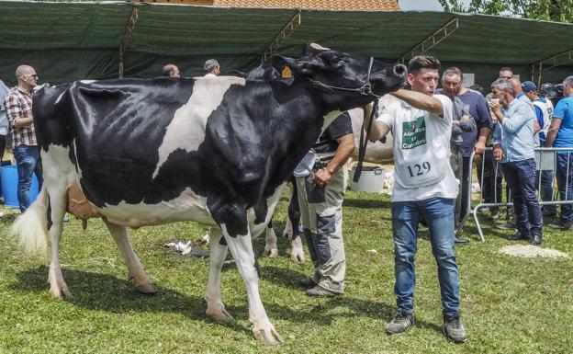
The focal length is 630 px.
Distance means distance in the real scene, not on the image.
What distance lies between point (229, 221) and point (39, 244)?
2.13 metres

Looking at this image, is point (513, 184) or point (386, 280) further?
point (513, 184)

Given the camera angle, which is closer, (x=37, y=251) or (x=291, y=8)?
(x=37, y=251)

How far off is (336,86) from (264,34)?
9.91m

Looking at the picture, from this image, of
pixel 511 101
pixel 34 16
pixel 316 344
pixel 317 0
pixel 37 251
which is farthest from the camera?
pixel 317 0

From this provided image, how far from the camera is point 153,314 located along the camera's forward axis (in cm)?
511

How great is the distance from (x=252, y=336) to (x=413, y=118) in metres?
2.04

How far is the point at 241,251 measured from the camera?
4.64 meters

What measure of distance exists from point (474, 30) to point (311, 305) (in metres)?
11.4

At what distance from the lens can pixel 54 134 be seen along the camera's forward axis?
5312 mm

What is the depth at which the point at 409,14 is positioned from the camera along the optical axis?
13.5 metres

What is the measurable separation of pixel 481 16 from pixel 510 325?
10530 millimetres

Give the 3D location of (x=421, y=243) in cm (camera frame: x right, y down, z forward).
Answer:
(173, 85, 806)

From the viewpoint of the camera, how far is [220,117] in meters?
4.66

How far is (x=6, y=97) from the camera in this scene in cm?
859

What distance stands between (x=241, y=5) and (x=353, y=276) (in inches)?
702

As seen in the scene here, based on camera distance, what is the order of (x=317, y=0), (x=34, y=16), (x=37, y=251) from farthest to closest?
(x=317, y=0) → (x=34, y=16) → (x=37, y=251)

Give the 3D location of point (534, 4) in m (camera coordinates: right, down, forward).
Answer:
(10.37, -7.21, 26.19)

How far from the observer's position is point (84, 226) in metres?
5.81

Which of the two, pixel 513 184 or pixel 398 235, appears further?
pixel 513 184

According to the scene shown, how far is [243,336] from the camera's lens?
470cm

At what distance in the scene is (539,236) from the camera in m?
8.23

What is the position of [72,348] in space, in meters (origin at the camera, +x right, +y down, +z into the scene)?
(-1.50, 1.20, 4.39)
